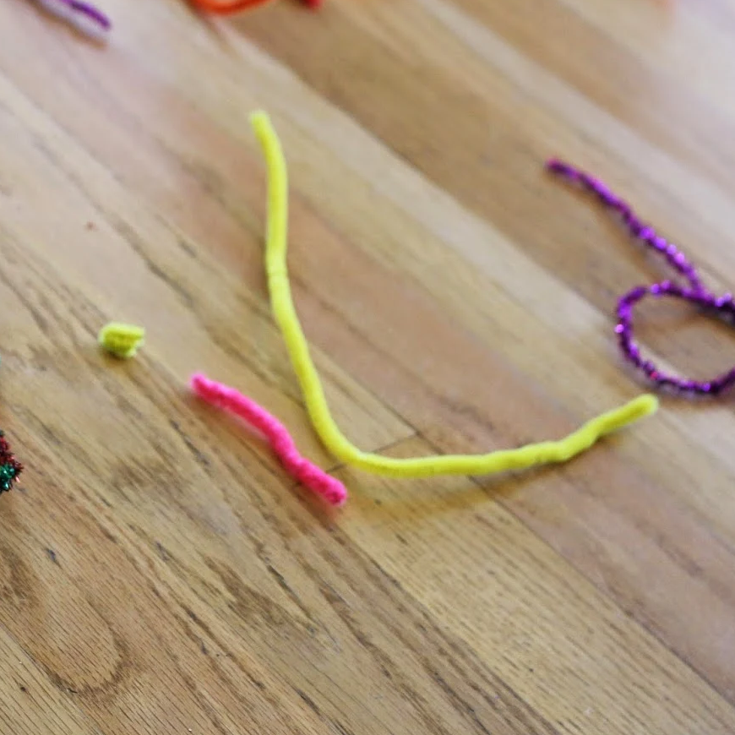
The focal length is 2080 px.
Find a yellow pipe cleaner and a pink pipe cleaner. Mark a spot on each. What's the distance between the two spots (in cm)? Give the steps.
Yellow pipe cleaner: pixel (319, 395), depth ≈ 60.0 cm
Pink pipe cleaner: pixel (272, 436), depth ≈ 58.9 cm
Gap in the image plane ≈ 1.8 cm
Depth gap = 60.0 − 58.9 = 1.1 cm
Straight-line distance = √(gap in the image plane² + depth gap²) = √(1.8² + 1.1²) = 2.1 cm
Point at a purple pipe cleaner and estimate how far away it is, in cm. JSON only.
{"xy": [677, 291], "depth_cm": 65.9}
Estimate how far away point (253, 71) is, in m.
0.701
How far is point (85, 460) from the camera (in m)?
0.573
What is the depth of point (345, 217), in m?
0.658
